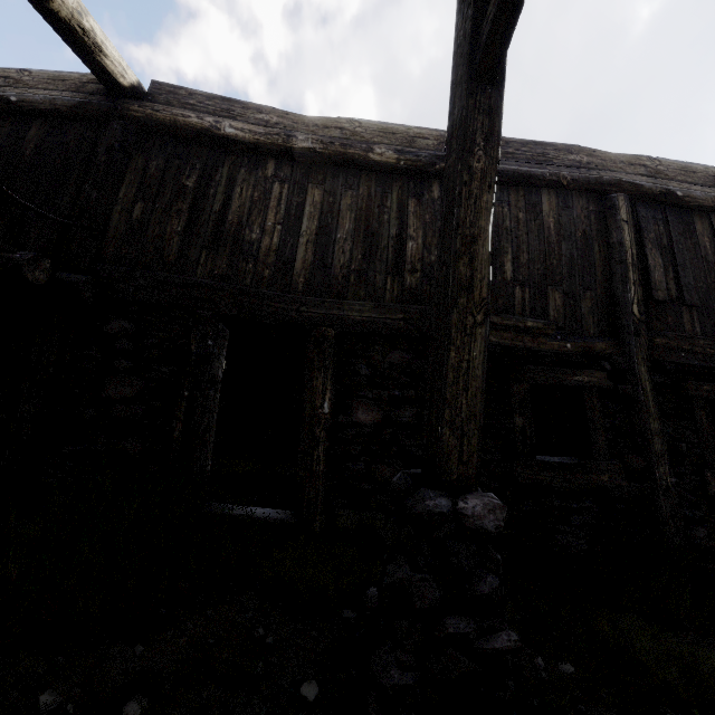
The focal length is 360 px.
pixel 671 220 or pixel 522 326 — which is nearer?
pixel 522 326

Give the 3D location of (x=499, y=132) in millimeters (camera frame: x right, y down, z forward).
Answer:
(945, -1493, 2371)

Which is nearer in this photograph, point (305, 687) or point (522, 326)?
point (305, 687)

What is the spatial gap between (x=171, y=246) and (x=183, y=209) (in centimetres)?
54

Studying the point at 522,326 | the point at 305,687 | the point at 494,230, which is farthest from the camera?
the point at 494,230

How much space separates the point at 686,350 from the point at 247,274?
5.93m

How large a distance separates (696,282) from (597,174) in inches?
82.1

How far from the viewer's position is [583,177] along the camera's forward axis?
5.25 meters

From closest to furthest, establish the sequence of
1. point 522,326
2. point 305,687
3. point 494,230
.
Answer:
point 305,687 < point 522,326 < point 494,230

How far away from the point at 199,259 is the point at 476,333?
3.78 metres

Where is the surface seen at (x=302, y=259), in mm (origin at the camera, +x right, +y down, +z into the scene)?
(-728, -1286, 4703)

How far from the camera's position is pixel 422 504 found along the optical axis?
203cm

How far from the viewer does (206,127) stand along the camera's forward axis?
491cm

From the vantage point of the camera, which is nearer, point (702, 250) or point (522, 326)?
point (522, 326)

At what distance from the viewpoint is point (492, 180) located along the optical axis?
2.34 meters

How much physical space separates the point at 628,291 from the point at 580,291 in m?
0.60

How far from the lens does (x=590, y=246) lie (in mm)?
5102

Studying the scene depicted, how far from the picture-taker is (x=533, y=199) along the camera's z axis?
17.1 ft

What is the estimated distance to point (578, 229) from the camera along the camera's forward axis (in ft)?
16.9

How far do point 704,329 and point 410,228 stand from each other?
14.1 ft

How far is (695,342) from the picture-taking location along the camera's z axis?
4844 millimetres

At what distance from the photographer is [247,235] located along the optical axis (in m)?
4.73

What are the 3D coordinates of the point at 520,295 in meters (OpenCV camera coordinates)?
(2.20, -0.84, 4.83)
